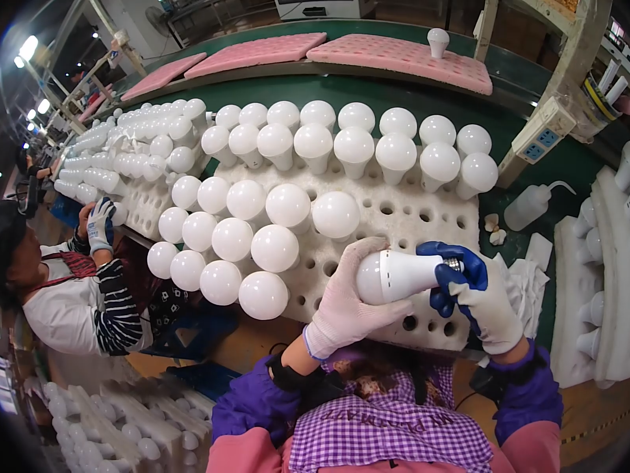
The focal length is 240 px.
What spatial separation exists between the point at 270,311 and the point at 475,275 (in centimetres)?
25.0

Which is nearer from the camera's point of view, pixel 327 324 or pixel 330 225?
pixel 327 324

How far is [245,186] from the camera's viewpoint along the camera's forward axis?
1.198 ft

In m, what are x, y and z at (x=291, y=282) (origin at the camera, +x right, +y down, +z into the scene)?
(-0.037, 0.074, 0.381)

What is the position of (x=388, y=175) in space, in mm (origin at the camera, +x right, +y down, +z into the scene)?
(128, -107, 397)

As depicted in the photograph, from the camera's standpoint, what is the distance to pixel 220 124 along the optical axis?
0.447 metres

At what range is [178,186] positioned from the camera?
0.397 meters

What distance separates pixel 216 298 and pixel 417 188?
0.379 meters

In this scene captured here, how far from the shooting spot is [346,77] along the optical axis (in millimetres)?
655

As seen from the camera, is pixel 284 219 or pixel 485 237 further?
pixel 485 237

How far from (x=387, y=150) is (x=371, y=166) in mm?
95

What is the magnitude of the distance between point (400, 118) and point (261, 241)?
11.85 inches

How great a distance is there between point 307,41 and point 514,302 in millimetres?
1014

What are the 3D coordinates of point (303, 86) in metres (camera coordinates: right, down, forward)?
(-0.047, -0.498, 0.692)

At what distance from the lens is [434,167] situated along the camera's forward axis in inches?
12.84

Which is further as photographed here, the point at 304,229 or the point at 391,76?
the point at 391,76

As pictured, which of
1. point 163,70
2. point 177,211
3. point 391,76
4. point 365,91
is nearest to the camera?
point 177,211

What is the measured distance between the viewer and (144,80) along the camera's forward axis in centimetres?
97.2

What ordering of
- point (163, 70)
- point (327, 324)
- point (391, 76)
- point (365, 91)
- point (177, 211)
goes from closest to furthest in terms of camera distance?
1. point (327, 324)
2. point (177, 211)
3. point (391, 76)
4. point (365, 91)
5. point (163, 70)

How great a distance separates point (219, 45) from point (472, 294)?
173.3 cm

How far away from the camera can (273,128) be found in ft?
1.306

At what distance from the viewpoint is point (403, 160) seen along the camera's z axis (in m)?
0.340

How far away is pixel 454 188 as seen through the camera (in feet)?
1.255
